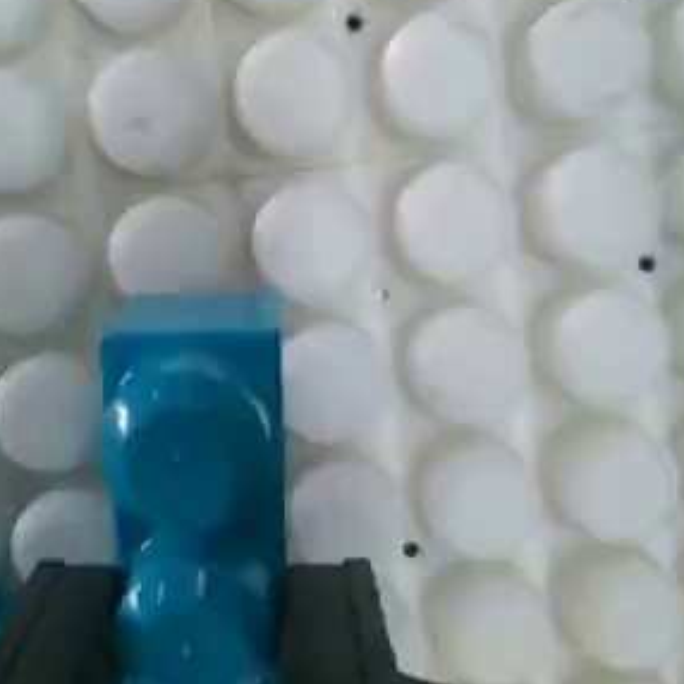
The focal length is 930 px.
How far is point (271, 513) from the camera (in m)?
0.135
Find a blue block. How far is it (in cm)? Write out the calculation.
Location: (185, 608)
Edges: (127, 582), (278, 582)
Size in pixels = 278 - 127 = 151 px
Physical size: about 2.2 cm
Depth = focal length * physical size / size in pixels = 930 * 2.2 / 151 = 13.5 cm
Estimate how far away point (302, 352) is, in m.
0.203
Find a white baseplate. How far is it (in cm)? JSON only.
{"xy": [402, 32], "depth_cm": 19.5}
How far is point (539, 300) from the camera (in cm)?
21.2
